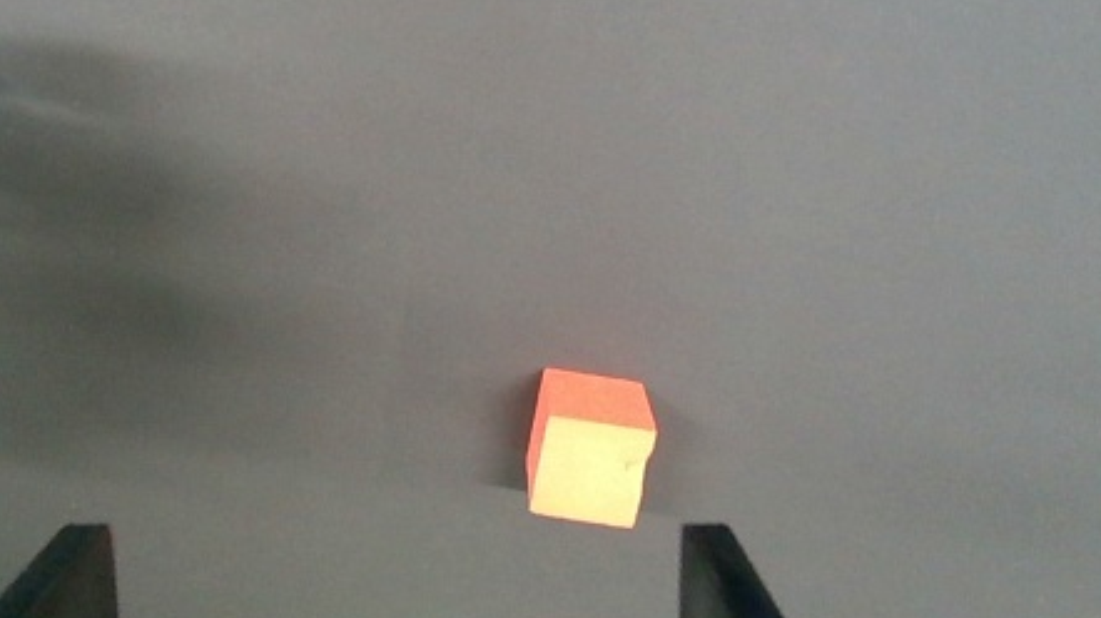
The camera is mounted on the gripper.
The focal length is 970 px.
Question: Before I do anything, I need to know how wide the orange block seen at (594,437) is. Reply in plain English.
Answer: Probably around 2.5 inches.

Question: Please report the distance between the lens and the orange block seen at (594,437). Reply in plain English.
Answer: Maybe 20.7 inches.

